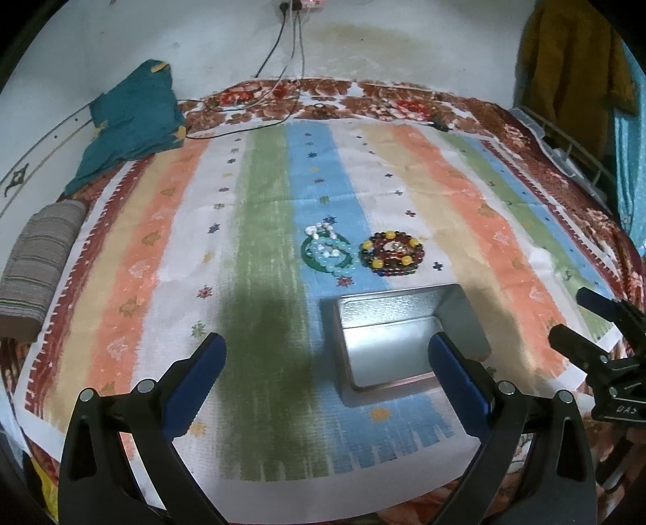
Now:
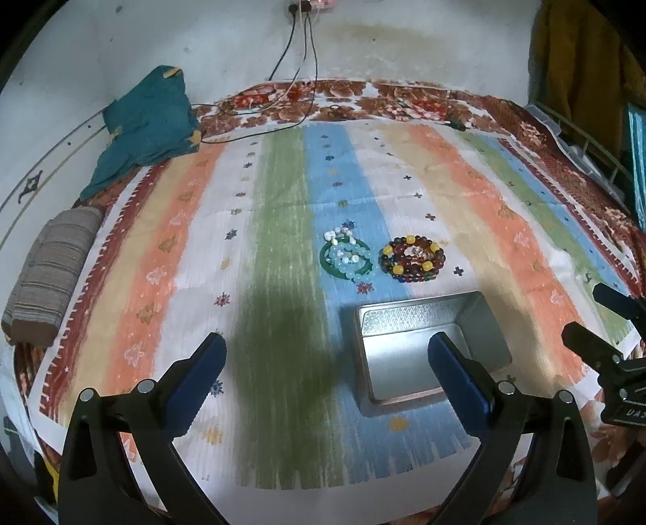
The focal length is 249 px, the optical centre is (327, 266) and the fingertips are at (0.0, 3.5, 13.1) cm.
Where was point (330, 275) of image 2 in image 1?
[311, 268]
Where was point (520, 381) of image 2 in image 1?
[500, 372]
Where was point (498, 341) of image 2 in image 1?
[477, 334]
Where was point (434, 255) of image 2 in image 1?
[414, 250]
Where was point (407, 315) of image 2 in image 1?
[387, 307]
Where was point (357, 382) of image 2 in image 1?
[339, 373]
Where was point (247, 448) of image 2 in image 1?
[231, 440]
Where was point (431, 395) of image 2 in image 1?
[409, 385]
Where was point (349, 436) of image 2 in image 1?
[331, 427]
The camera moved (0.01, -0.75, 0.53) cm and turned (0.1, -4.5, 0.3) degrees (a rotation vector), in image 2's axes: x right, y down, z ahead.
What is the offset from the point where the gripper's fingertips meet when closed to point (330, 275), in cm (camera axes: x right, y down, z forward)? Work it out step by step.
Same point in image 1: (311, 268)
Lens distortion: small
Without the rotation = (311, 268) rotated by (-0.1, 4.5, -0.3) degrees = (331, 268)
Shift in y = 268 - 275 = -7 px, too small to triangulate
Depth ≈ 32.8 cm
Right of the camera = (x - centre x) · depth / focal length = (330 - 327) · 32.8 / 249 = 0.4 cm
Down from the camera = (y - centre y) · depth / focal length = (275 - 266) · 32.8 / 249 = 1.2 cm
From the fingertips = (right, down, depth) - fingertips = (0.4, 1.2, 32.8) - (0.0, 3.5, 13.1) = (0.4, -2.3, 19.7) cm
Between the fingers? no
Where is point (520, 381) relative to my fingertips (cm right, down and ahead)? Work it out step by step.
Same point in image 1: (500, 372)
Lens distortion: too large to triangulate
Depth ≈ 20.3 cm
Right of the camera ≈ 22.7 cm
Down from the camera ≈ 13.5 cm
From the fingertips = (right, down, depth) - fingertips = (22.7, 13.5, 20.3) - (0.0, 3.5, 13.1) = (22.7, 10.0, 7.2) cm
Between the fingers? no
